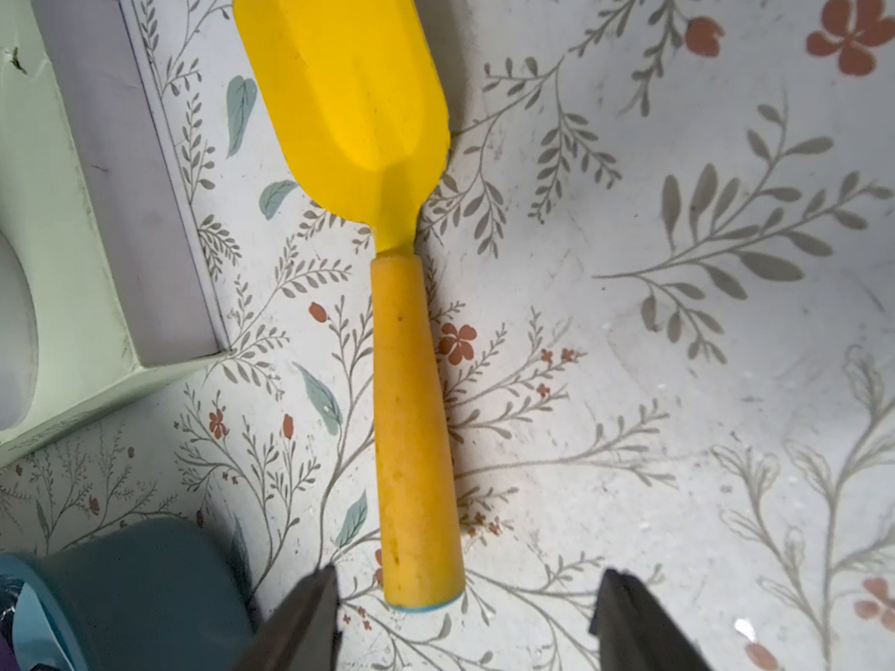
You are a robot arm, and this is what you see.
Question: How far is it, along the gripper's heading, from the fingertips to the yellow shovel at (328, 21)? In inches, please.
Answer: 5.1 inches.

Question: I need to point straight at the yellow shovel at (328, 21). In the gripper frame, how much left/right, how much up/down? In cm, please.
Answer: Left 5.0 centimeters, up 8.9 centimeters.

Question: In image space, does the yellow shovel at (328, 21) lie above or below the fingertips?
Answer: Above.

